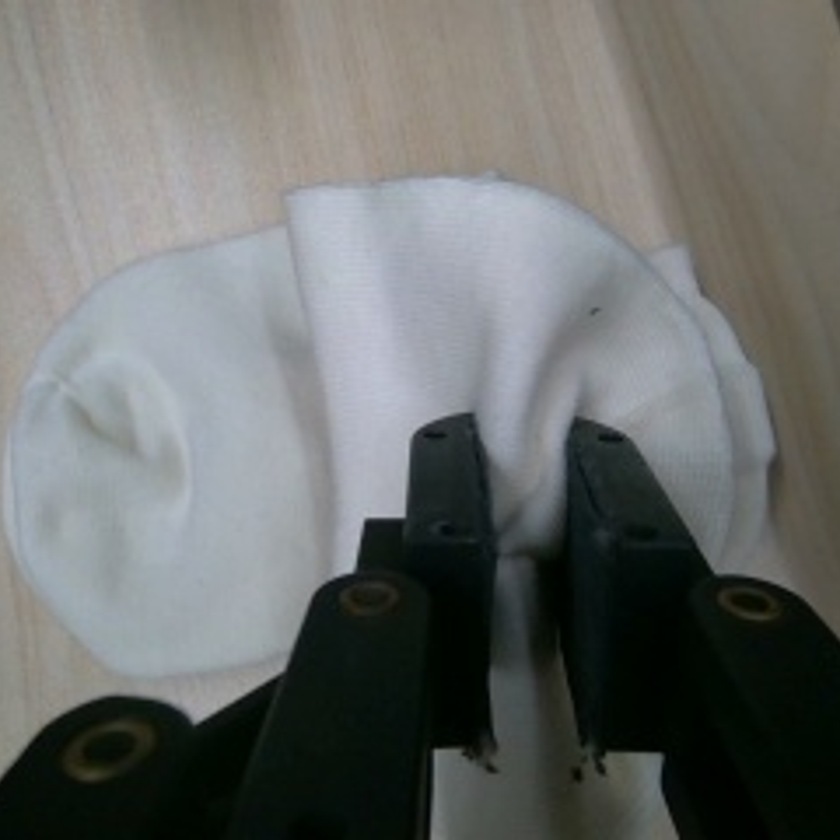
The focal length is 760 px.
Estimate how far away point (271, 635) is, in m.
0.154
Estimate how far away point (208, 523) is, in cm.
15.6
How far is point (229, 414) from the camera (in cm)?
15.7
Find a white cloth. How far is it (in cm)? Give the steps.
Location: (246, 369)
Edges: (8, 478), (733, 338)
Size in the image = sqrt((733 - 8)^2 + (478 - 338)^2) = 738 px
Physical size ≈ 14.8 cm
Distance from the camera = focal length * physical size / size in the image = 760 * 14.8 / 738 = 15.2 cm
